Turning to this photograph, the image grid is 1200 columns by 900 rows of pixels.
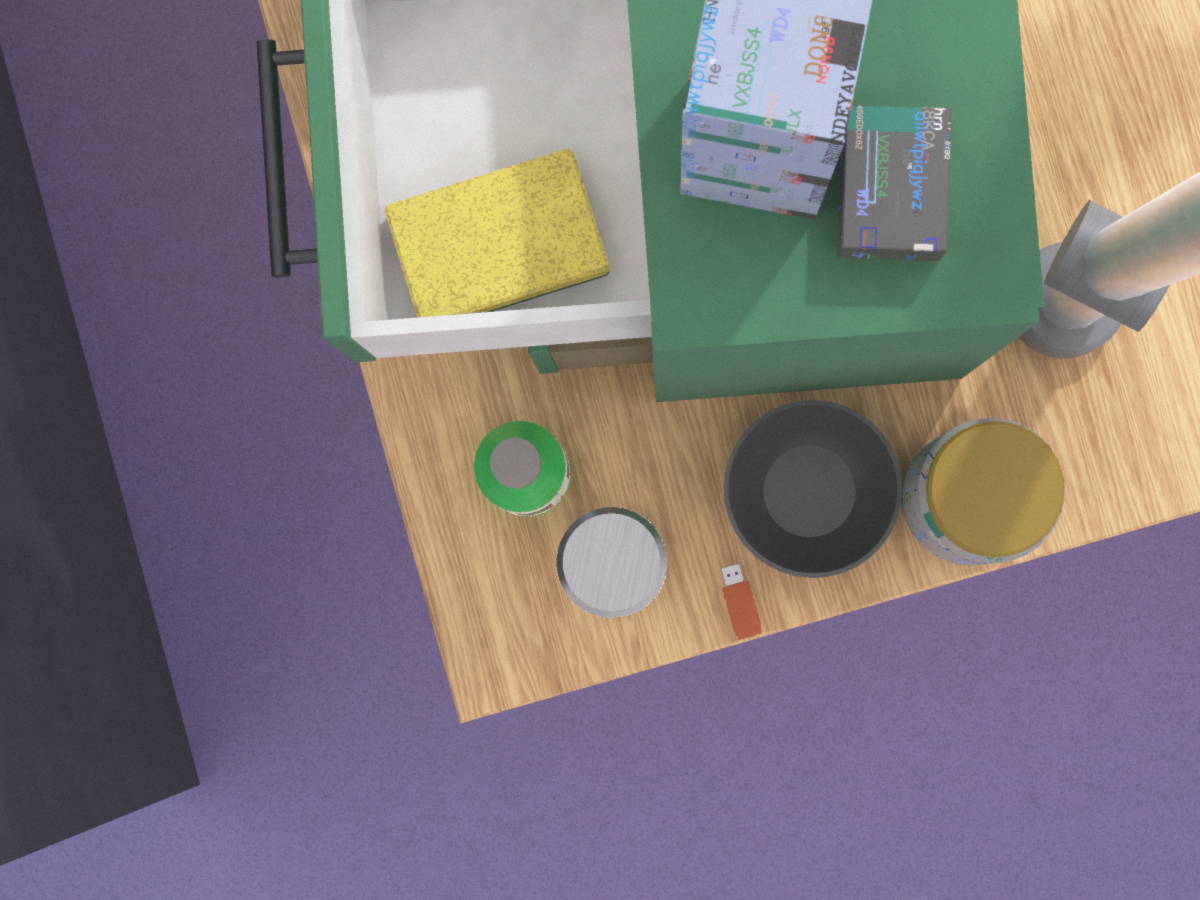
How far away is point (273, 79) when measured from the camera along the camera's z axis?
3.990 ft

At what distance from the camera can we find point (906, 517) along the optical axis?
1399mm

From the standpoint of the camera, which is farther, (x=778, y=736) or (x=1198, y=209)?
(x=778, y=736)

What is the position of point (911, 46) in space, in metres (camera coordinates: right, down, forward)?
(0.162, -0.210, 1.131)

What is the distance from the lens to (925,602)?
7.031 ft

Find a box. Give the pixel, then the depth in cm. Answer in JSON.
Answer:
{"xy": [770, 101], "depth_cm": 93.8}

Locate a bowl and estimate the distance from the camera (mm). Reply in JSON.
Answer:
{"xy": [812, 488], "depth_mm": 1411}

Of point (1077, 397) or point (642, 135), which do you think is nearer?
point (642, 135)

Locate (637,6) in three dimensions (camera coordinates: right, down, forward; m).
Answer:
(0.020, -0.232, 1.137)

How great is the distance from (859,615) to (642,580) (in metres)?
0.886

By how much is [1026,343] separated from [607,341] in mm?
289

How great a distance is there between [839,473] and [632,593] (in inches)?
7.62

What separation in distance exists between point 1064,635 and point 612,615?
3.142ft

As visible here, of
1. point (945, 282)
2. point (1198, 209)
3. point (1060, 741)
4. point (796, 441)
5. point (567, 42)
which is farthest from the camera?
point (1060, 741)

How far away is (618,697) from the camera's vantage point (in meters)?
2.146

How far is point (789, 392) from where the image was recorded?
142.0 cm

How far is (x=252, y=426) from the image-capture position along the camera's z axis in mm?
2176

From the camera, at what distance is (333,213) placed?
3.781 feet

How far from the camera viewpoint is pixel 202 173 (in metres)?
2.194
